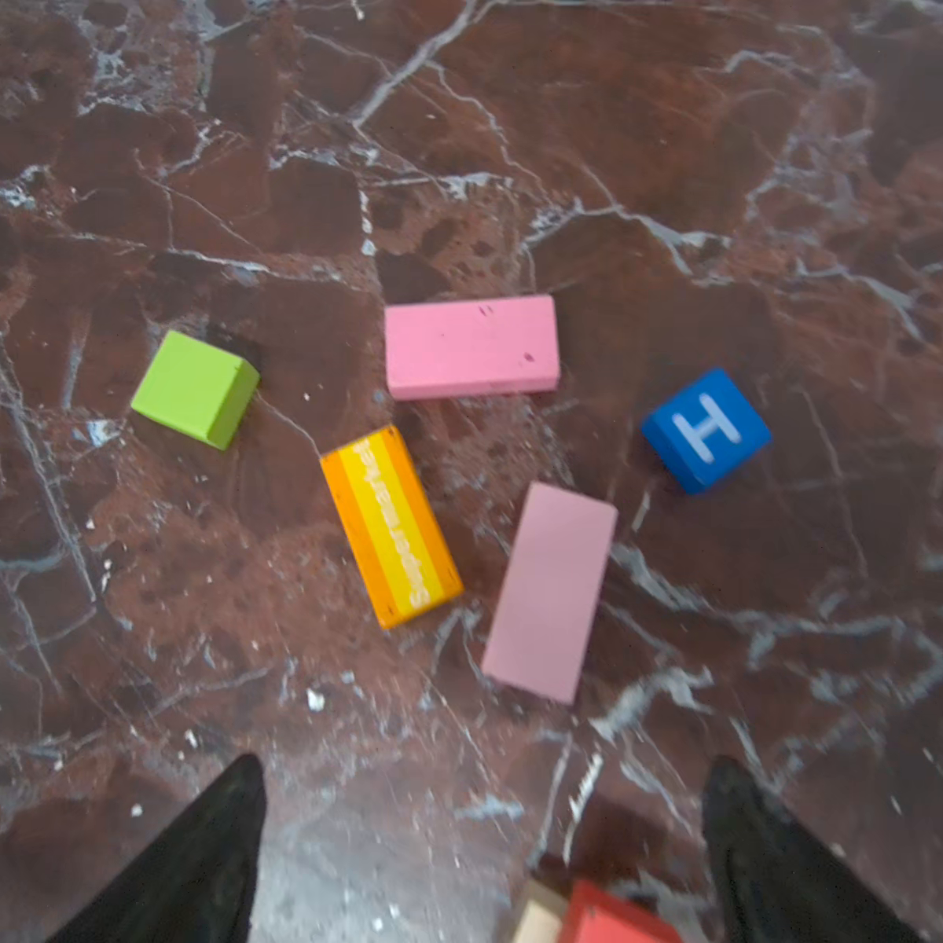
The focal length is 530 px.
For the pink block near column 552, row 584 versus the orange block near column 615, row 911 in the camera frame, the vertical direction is up.
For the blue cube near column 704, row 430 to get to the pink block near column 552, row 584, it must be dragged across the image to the left.
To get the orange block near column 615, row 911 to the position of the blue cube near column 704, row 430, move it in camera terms 4 cm right, 12 cm up and 4 cm forward.
